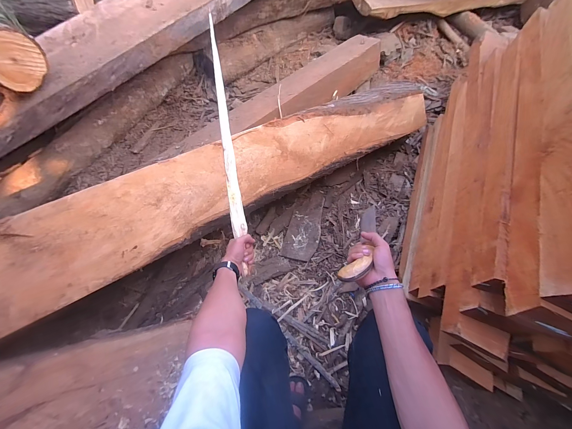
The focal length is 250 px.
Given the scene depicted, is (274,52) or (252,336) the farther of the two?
(274,52)

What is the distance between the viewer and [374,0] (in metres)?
1.487

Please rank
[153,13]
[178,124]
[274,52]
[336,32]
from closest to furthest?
[153,13]
[178,124]
[274,52]
[336,32]

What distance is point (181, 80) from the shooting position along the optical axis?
1434 millimetres

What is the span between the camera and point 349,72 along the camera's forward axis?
143.4 cm

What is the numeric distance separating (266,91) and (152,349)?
4.129 feet

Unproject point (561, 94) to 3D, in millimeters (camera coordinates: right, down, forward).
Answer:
(606, -262, 548)

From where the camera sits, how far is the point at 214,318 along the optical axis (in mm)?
404

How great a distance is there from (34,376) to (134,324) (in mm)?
291

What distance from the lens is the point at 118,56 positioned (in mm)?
947

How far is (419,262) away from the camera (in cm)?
82.8

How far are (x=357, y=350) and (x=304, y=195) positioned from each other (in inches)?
32.11

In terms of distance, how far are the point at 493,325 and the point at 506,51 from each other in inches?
37.88

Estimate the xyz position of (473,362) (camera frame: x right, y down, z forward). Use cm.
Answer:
(53.9, 42.6, 71.7)

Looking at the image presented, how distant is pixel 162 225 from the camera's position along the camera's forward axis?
2.612 feet

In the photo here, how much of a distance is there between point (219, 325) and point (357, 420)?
1.101 ft

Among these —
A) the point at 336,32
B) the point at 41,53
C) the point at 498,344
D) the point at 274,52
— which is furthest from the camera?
the point at 336,32

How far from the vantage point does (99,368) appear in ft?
2.232

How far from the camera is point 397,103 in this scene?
1158mm

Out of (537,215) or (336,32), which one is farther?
(336,32)

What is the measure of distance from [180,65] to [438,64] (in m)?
1.775

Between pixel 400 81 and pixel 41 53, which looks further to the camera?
pixel 400 81

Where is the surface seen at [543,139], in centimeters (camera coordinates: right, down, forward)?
(54.8, -16.0, 53.2)
